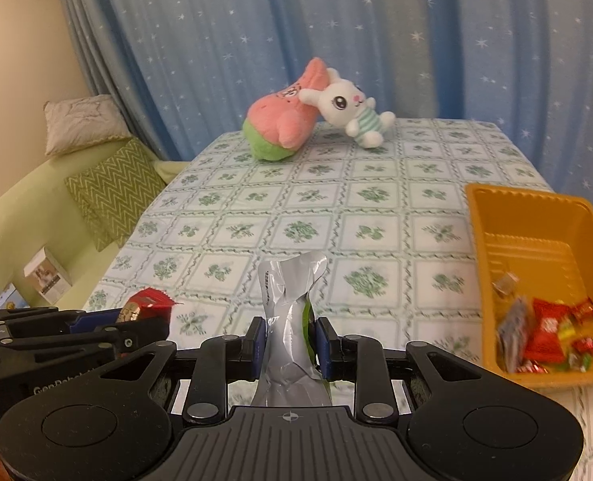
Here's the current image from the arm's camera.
What depth does the camera see pixel column 44, row 316 at? No need to be exact. -> about 133 mm
How far off is pixel column 267, row 127 from whoever took this picture? No need to be exact. -> about 554 mm
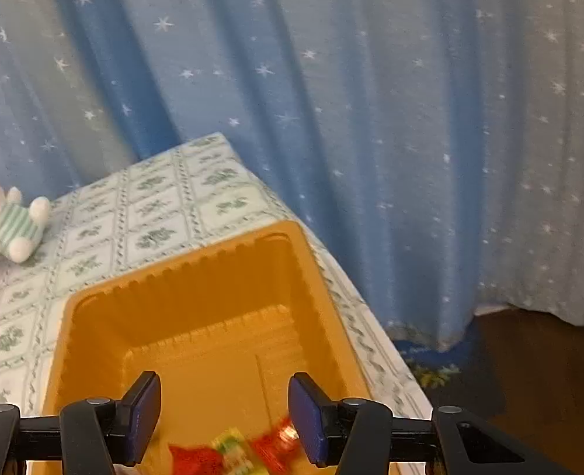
What depth does the camera see pixel column 228, row 53 at? No need to be exact. -> about 719 mm
How far off is pixel column 39, row 403 from whoever took this picture? No need to be exact. -> about 340 mm
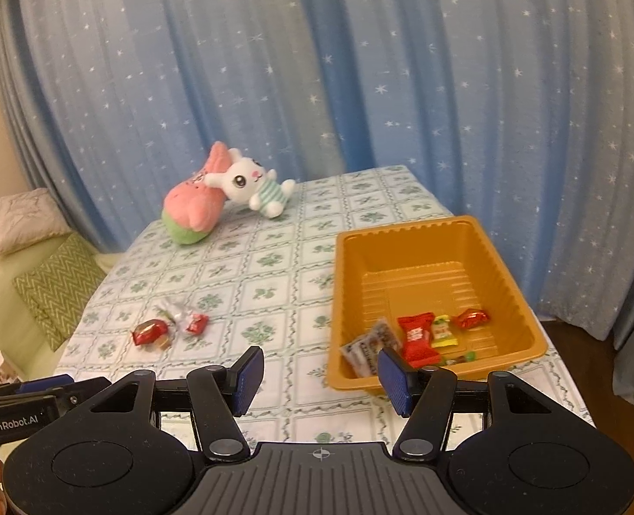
What depth does the camera see pixel column 153, row 72 at? No need to be exact. -> about 861 mm
How far off is pixel column 510, row 40 from whoever took this picture? No need to be exact. -> about 579 mm
